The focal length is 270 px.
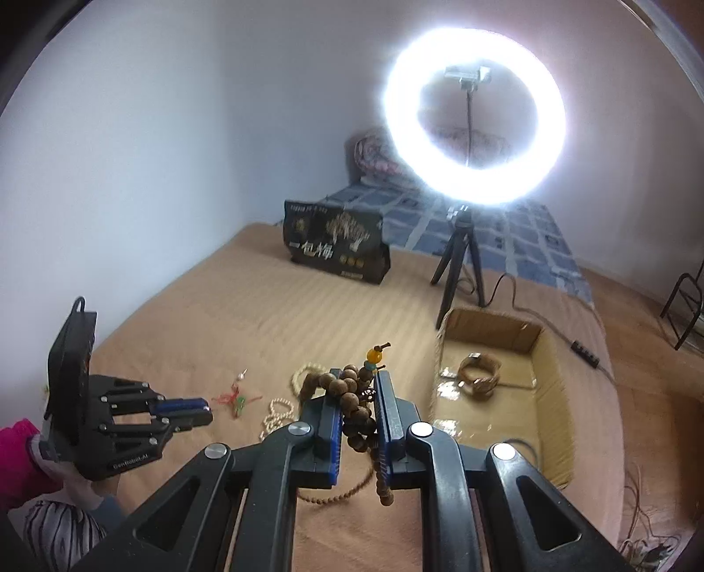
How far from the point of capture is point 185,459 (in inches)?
10.14

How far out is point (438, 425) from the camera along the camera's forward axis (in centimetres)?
29.9

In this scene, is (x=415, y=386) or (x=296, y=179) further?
(x=296, y=179)

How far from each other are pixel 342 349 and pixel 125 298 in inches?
20.35

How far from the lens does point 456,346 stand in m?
0.397

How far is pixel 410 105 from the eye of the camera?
0.316m

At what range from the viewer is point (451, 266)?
0.418m

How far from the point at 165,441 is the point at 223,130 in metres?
0.717

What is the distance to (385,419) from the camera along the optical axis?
85mm

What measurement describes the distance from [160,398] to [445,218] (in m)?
0.930

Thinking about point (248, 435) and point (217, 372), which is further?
point (217, 372)

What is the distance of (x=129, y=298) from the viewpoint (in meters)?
0.468

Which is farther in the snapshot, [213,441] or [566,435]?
[213,441]

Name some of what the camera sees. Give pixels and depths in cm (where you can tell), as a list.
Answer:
- cardboard box (546, 352): 32.0 cm
- wooden bracelet (480, 374)
- long brown wooden bead necklace (352, 396)

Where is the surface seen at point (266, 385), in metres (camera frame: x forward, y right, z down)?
(0.355, -0.123, 0.111)

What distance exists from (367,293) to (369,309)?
4.9 cm

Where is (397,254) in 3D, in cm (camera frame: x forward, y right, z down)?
(63.3, 10.3, -12.2)

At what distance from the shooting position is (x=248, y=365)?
0.382 m
